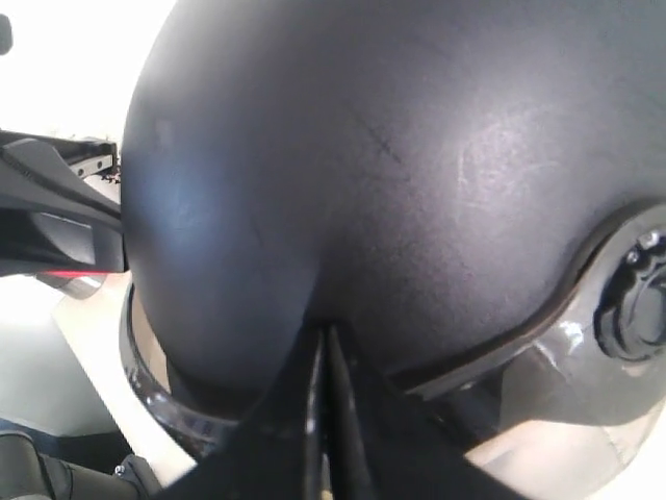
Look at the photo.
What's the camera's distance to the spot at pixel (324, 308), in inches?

4.5

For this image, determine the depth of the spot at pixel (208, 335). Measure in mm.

128

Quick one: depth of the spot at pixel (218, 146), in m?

0.123

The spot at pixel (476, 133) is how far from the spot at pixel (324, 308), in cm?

5.1

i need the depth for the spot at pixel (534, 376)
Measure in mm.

116

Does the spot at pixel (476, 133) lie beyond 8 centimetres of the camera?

Yep.

